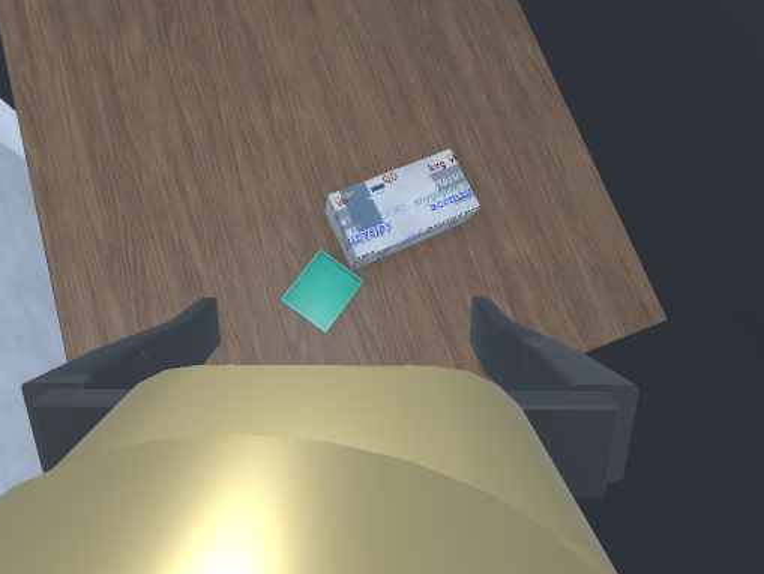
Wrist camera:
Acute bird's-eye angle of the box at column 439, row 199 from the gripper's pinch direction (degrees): 25
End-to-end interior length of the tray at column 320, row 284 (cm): 7
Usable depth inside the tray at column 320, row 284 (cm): 1
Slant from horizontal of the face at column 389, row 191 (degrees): 0
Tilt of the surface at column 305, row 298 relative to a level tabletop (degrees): 0
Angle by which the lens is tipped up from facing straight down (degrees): 15
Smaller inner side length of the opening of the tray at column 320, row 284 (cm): 6
